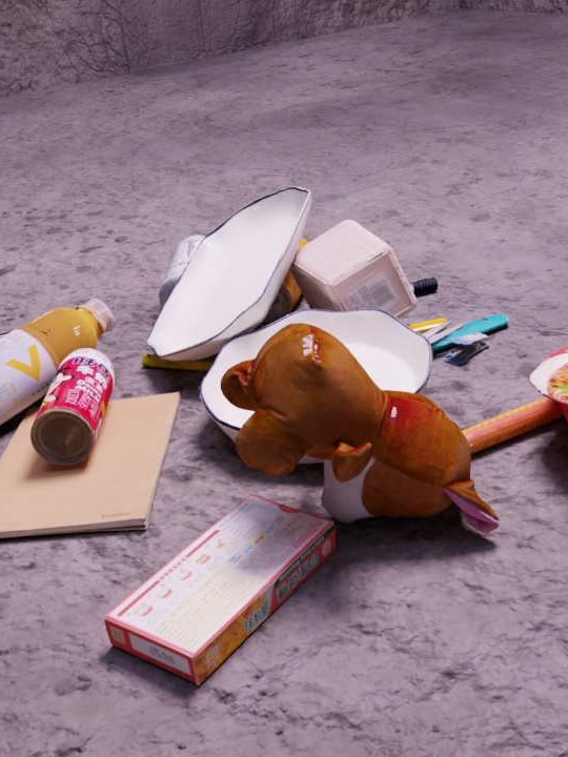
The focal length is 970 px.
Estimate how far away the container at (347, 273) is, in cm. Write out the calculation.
Edges: (291, 270), (403, 270)
Physical span ~ 11.6 cm
Span in pixels = 403 - 291 = 112 px
Depth = focal length * physical span / span in pixels = 970 * 11.6 / 112 = 100.5 cm
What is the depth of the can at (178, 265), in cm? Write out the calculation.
Edges: (201, 234), (159, 304)
Physical span ~ 9.7 cm
Span in pixels = sqrt((201 - 159)**2 + (304 - 234)**2) = 82 px
Depth = focal length * physical span / span in pixels = 970 * 9.7 / 82 = 114.7 cm
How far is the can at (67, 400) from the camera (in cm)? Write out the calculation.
Edges: (94, 348), (52, 464)
Physical span ~ 11.0 cm
Span in pixels = sqrt((94 - 52)**2 + (464 - 348)**2) = 123 px
Depth = focal length * physical span / span in pixels = 970 * 11.0 / 123 = 86.7 cm
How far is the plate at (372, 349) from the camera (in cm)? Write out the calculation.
Edges: (200, 398), (426, 339)
Physical span ~ 20.7 cm
Span in pixels = sqrt((426 - 200)**2 + (398 - 339)**2) = 234 px
Depth = focal length * physical span / span in pixels = 970 * 20.7 / 234 = 85.8 cm
